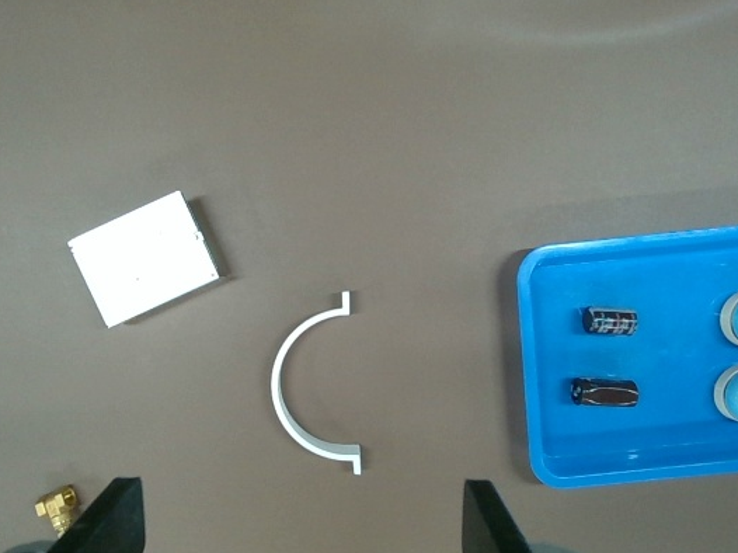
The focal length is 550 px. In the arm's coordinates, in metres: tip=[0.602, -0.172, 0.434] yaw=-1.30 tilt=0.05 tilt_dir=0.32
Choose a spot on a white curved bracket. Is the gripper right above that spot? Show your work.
White curved bracket: pixel (343, 452)
Spot straight below the gripper: (329, 344)
Offset right in the image ≈ 0.013 m
Offset up in the image ≈ -0.118 m
Image right, in the arm's axes = (cos(yaw), sin(yaw)) = (cos(-1.30), sin(-1.30)) = (0.267, -0.964)
Image up, in the arm's axes = (-sin(yaw), cos(yaw)) = (0.964, 0.267)
Move = offset right × image right + offset up × image up = 0.013 × (0.267, -0.964) + (-0.118) × (0.964, 0.267) = (-0.110, -0.044) m
Goal = tip + move = (0.602, -0.172) + (-0.110, -0.044) = (0.492, -0.216) m
Distance to move = √((-0.110)² + (-0.044)²) = 0.118 m
Lined up (within 0.02 m)? 0.118 ≥ 0.02, so no
